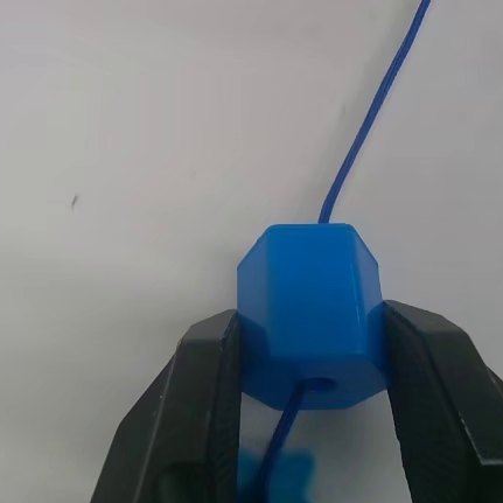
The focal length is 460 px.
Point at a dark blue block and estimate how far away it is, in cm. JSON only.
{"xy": [308, 279], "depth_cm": 9.0}
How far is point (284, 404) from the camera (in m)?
0.099
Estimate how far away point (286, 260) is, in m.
0.093
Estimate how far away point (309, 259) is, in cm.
9.2
